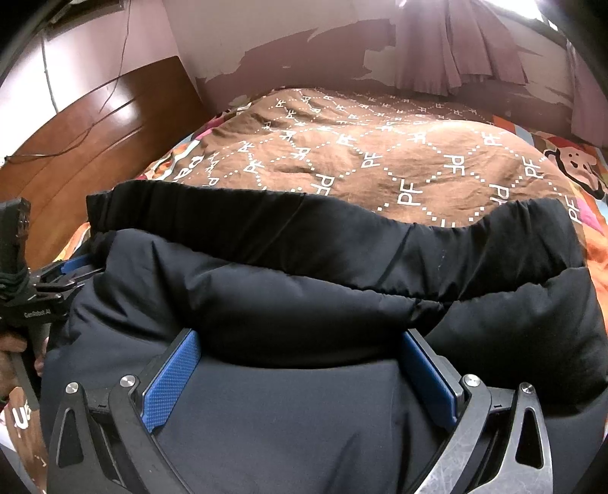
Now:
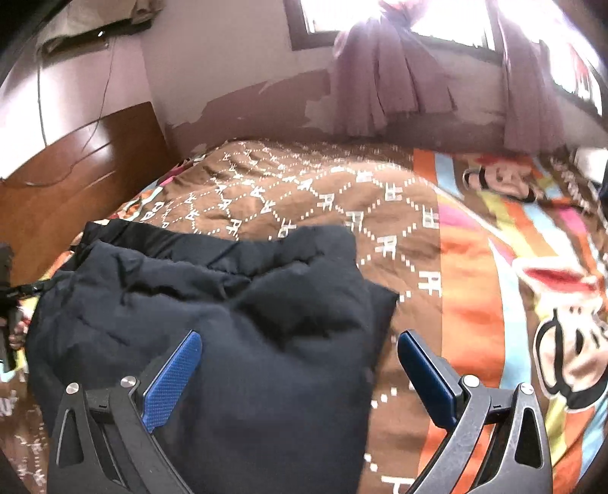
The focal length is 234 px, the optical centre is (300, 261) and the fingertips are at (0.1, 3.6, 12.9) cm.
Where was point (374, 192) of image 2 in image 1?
[511, 163]
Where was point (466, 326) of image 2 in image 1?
out of view
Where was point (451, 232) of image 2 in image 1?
[590, 232]
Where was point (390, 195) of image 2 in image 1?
[529, 170]
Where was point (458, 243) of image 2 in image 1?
[598, 248]
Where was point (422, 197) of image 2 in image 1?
[559, 181]
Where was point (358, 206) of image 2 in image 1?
[499, 178]
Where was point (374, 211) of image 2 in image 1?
[519, 188]
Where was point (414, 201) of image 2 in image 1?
[554, 185]
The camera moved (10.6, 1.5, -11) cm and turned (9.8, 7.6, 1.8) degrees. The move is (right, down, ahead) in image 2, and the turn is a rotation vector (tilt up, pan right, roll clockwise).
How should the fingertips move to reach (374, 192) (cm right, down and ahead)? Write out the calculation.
In image 1: (511, 163)
Lens distortion: too large to triangulate
Depth by eye ≈ 31.8 cm
Right of the camera ≈ 10.8 cm
Down from the camera ≈ -10.1 cm
Offset = (right, down, depth) - fingertips = (10.8, -10.1, 31.8) - (0.1, 3.6, 12.9) = (10.7, -13.7, 18.9) cm
Between the fingers? no
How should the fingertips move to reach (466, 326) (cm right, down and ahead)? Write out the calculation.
In image 1: out of view, so can't triangulate
Depth by eye ≈ 16.7 cm
Right of the camera ≈ 15.1 cm
Down from the camera ≈ 5.8 cm
Offset = (right, down, depth) - fingertips = (15.1, 5.8, 16.7) - (0.1, 3.6, 12.9) = (15.0, 2.2, 3.8) cm
Between the fingers? no
